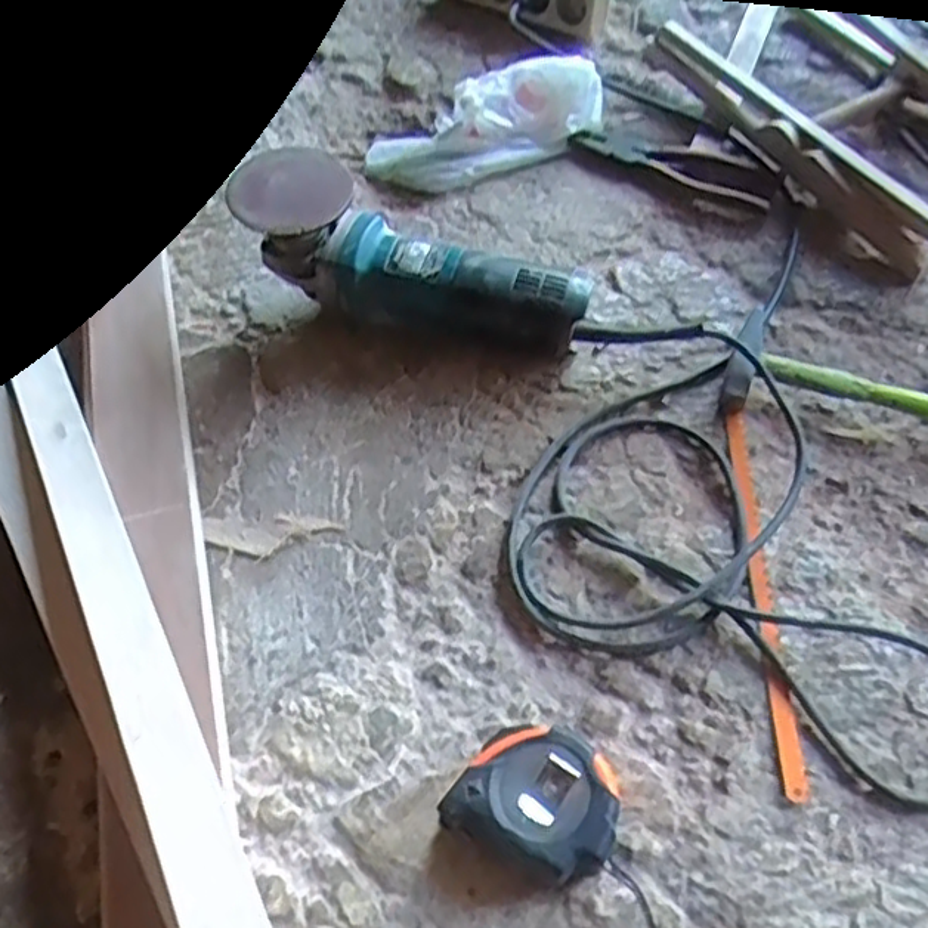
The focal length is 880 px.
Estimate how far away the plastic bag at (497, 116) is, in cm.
81.4
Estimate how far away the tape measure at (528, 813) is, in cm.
47.8
